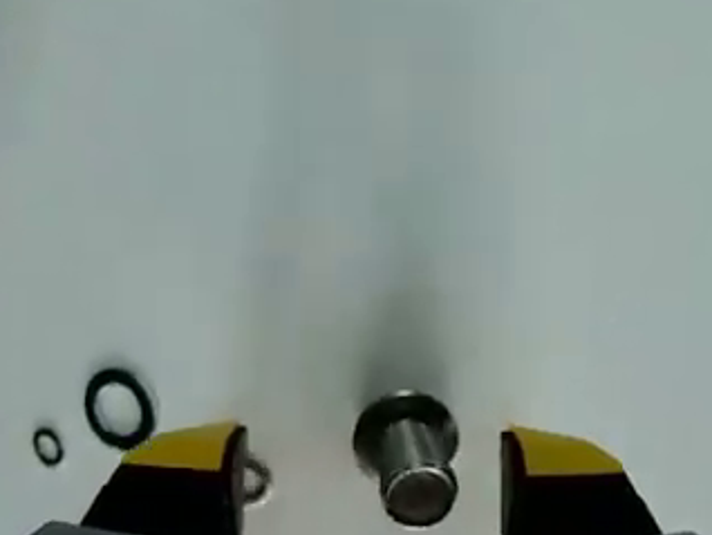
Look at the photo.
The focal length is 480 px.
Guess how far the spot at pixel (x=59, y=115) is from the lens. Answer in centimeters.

18.7 centimeters

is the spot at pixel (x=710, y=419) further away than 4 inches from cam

yes

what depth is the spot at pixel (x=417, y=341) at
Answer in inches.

6.7 inches

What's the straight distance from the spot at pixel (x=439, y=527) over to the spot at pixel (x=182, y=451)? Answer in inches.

4.5 inches

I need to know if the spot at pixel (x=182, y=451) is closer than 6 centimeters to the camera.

no

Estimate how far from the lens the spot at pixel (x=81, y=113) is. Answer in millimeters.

186 millimeters

